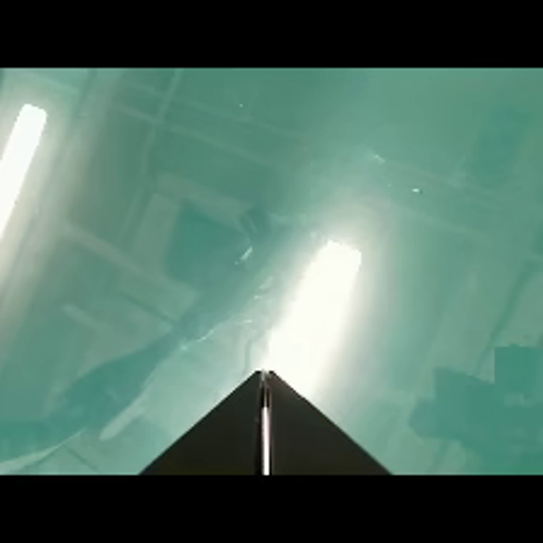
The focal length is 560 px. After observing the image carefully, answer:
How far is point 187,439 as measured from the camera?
119 millimetres

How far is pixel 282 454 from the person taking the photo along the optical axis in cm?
12.2

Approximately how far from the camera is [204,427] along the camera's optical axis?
12.5 cm

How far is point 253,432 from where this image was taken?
0.432ft

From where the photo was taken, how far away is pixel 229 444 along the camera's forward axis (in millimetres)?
117

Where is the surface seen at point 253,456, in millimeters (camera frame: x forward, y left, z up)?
(132, -4, -37)

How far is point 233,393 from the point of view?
148 mm

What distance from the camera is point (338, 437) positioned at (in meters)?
0.120

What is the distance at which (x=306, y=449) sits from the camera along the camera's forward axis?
4.46 inches

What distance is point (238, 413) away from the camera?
134 mm
